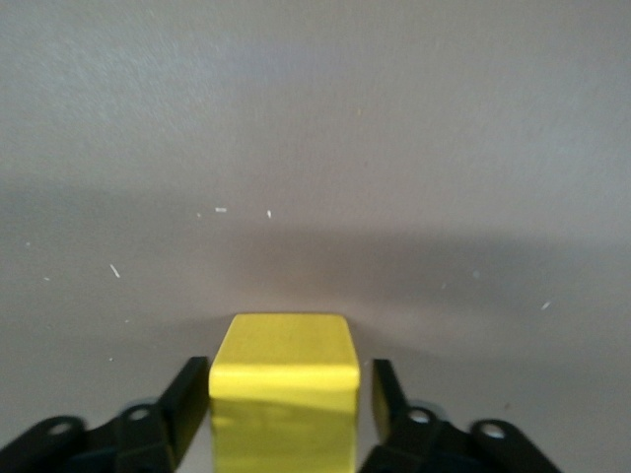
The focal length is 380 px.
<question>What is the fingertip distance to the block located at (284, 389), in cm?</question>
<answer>4.2</answer>
